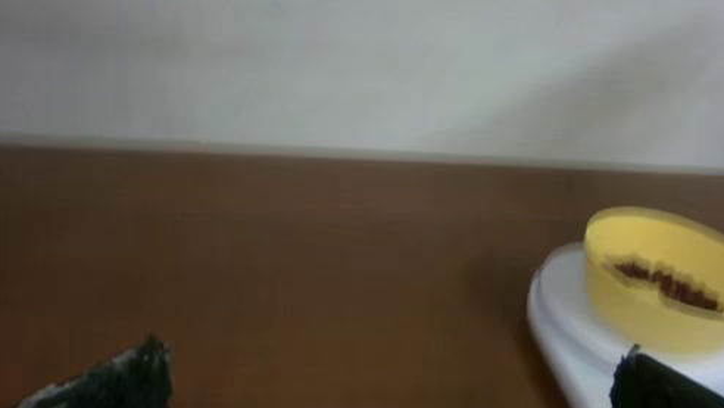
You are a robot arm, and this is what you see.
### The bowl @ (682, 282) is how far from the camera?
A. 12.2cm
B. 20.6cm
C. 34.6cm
C.

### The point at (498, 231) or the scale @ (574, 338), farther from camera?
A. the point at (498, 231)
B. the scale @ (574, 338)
A.

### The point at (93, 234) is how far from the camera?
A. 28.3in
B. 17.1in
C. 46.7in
B.

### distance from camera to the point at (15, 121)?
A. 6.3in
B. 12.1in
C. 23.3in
C.

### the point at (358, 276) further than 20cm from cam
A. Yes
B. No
A.

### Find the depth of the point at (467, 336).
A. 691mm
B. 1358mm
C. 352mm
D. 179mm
C.

